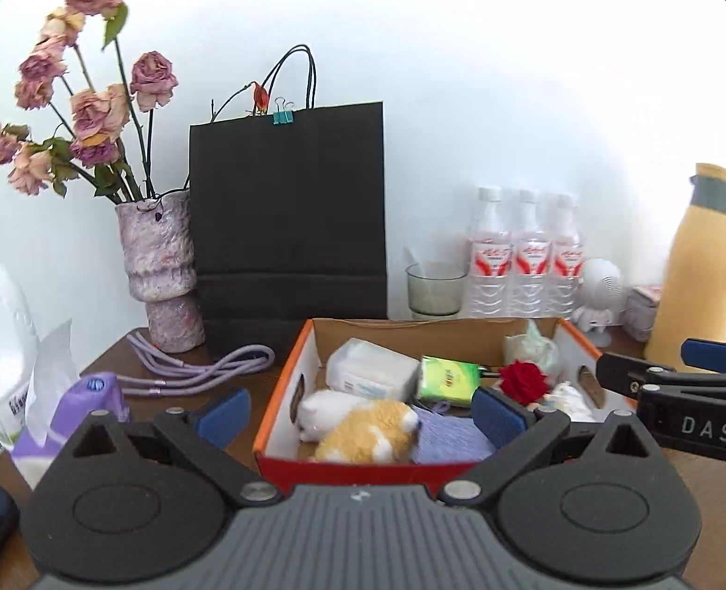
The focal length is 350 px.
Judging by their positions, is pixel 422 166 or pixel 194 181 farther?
pixel 422 166

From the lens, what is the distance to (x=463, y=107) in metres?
0.43

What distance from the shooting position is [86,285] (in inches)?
21.82

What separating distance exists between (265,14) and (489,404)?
0.58 m

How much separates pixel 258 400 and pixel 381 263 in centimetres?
21.6

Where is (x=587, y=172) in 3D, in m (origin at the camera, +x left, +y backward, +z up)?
(-0.357, -0.447, 0.197)

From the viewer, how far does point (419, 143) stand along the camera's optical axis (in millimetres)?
458

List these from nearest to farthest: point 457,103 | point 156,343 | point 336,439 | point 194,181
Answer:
point 336,439, point 194,181, point 457,103, point 156,343

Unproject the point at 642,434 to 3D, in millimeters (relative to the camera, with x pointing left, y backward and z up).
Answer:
(-74, -64, -36)

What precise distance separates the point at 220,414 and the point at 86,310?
715 millimetres

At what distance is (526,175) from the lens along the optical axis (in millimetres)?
459

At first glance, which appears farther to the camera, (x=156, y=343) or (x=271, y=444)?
(x=156, y=343)

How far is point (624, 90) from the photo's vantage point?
38.5 cm

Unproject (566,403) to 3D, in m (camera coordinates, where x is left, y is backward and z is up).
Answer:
(-0.207, -0.300, -0.109)

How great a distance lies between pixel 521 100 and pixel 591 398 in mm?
417

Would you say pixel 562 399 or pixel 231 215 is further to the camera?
pixel 231 215

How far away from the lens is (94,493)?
45 mm

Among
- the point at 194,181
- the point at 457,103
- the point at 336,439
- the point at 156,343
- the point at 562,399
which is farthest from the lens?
the point at 156,343

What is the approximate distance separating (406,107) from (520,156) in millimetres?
182

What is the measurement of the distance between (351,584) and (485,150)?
51.7 centimetres

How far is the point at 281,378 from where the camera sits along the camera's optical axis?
0.30m

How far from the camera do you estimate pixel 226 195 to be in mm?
397

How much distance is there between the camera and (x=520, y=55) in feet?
1.29
